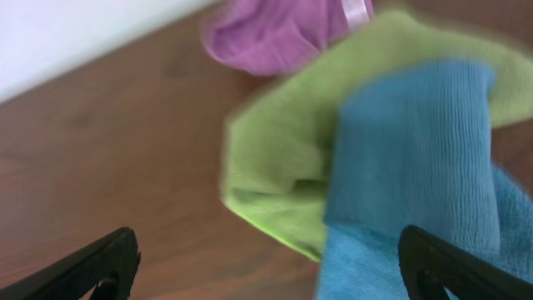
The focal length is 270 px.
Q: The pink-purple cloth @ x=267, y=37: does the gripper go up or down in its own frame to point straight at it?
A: Up.
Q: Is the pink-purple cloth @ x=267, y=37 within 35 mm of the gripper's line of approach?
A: No.
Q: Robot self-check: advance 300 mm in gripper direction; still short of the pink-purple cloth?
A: No.
